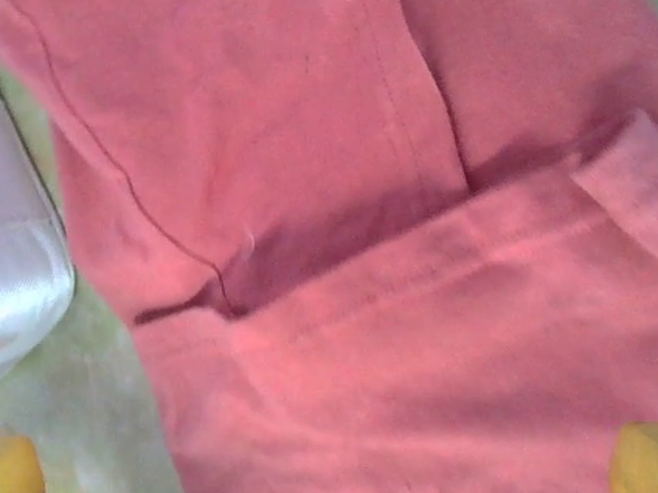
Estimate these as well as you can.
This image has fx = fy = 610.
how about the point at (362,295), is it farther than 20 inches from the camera no
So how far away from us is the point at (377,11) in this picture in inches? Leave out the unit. 7.8
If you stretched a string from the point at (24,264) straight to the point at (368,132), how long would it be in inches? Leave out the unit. 8.3
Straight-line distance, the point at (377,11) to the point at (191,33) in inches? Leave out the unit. 3.6
